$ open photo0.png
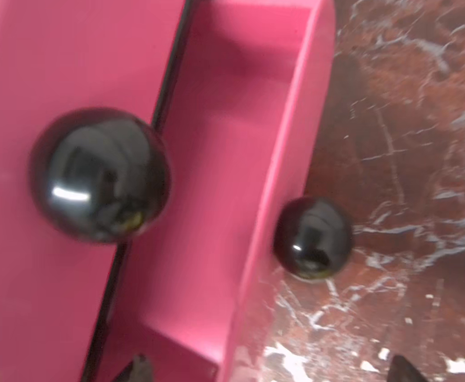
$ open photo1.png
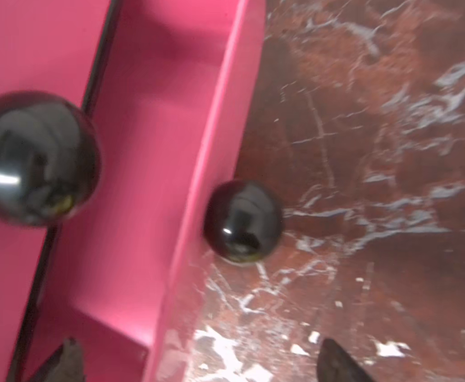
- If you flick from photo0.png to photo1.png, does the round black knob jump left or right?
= left
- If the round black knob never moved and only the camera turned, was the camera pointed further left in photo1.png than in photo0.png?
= no
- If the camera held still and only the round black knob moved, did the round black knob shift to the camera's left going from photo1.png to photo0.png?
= no
